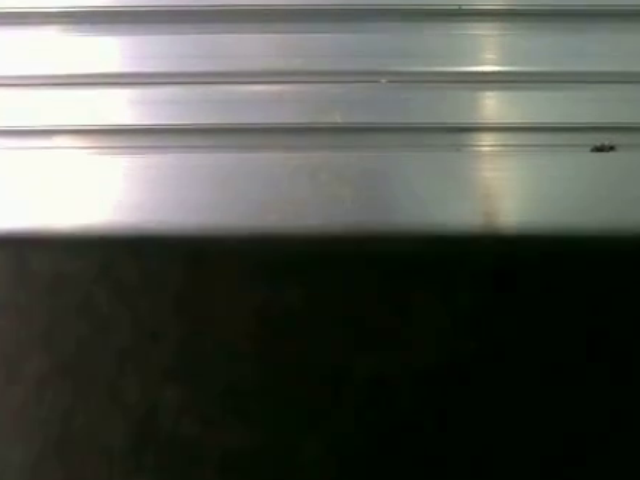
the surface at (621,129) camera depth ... 20.4 centimeters
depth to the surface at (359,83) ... 19.6 centimeters
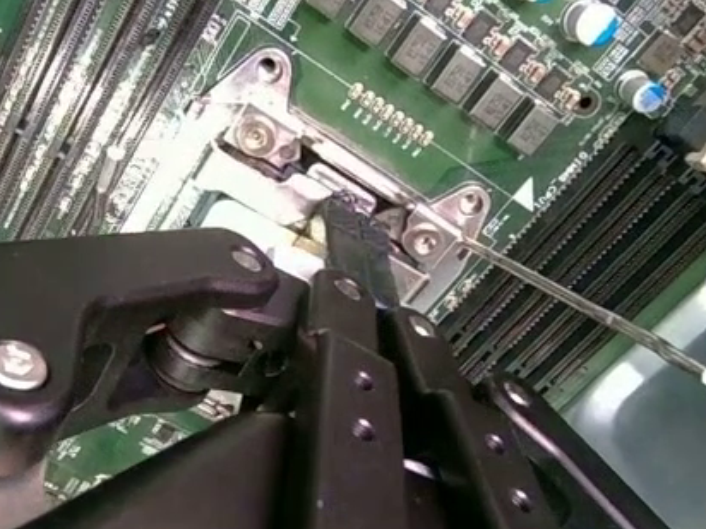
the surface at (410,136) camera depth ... 15.5 centimeters
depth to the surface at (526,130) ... 15.0 centimeters
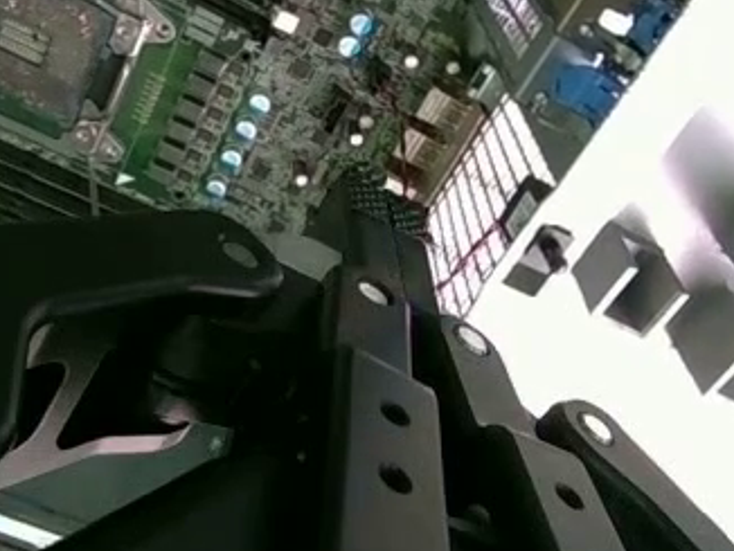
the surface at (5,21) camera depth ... 33.0 centimeters
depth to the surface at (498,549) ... 9.2 centimeters
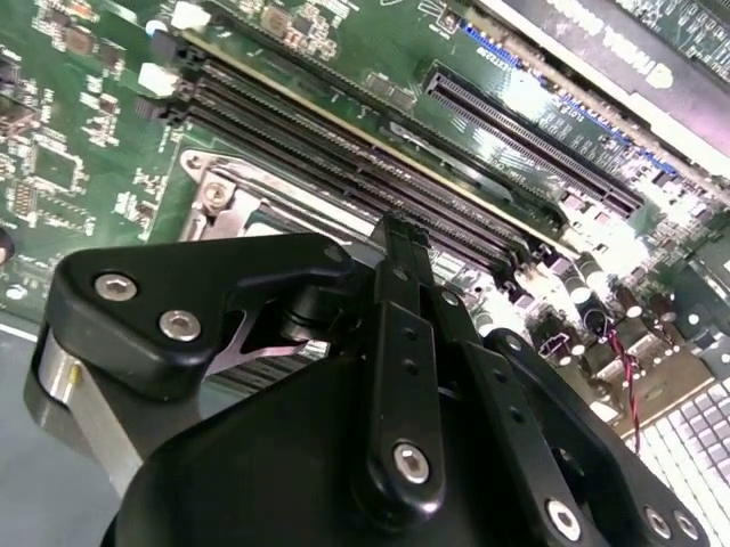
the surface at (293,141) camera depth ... 15.7 centimeters
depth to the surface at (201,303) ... 7.8 centimeters
